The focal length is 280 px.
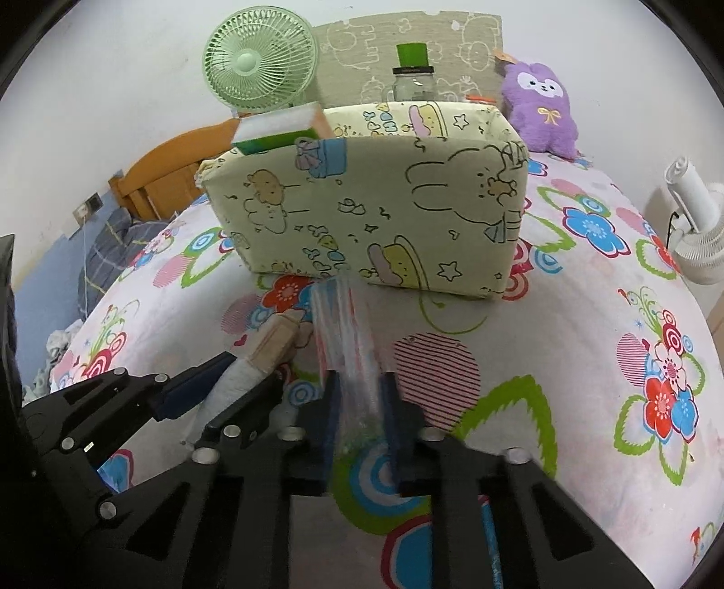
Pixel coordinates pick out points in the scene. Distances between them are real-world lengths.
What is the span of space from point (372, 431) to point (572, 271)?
0.594 feet

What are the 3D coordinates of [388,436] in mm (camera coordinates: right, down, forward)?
(9, 41, 85)

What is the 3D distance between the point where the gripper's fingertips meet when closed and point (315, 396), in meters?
0.03

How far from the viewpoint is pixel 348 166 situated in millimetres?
119

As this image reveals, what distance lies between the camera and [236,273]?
226 millimetres

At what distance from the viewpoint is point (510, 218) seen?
0.11m

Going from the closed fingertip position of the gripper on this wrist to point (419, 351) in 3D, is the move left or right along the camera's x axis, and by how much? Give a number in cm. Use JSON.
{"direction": "right", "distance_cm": 3.1}

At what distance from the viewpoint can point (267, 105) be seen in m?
0.37

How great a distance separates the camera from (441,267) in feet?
0.49

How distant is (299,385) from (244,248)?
11.1 centimetres

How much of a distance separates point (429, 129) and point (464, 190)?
0.484 ft

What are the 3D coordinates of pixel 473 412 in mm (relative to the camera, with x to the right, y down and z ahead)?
(54, 48, 118)

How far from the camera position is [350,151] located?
11.2 cm

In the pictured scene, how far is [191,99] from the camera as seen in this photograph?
1.719 ft

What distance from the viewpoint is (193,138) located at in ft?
1.98

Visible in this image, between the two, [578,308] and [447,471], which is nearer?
[447,471]

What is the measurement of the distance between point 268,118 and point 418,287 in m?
0.13

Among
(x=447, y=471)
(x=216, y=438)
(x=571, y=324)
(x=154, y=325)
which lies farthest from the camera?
(x=154, y=325)

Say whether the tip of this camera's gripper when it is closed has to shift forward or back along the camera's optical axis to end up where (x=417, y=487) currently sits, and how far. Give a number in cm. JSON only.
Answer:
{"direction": "back", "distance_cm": 6.3}

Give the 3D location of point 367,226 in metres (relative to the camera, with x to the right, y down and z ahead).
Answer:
(0.004, -0.045, 0.145)

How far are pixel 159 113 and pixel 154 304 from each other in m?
0.85

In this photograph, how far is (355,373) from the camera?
0.418 feet

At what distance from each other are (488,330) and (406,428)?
9.1 centimetres

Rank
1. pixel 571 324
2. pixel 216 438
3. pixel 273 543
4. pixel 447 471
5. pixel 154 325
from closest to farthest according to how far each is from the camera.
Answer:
pixel 273 543
pixel 447 471
pixel 216 438
pixel 571 324
pixel 154 325

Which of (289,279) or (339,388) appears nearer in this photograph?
(339,388)

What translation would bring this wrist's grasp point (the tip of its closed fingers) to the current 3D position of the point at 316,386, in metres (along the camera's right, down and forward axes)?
(-0.024, 0.004, 0.014)

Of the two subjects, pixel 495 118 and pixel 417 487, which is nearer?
pixel 417 487
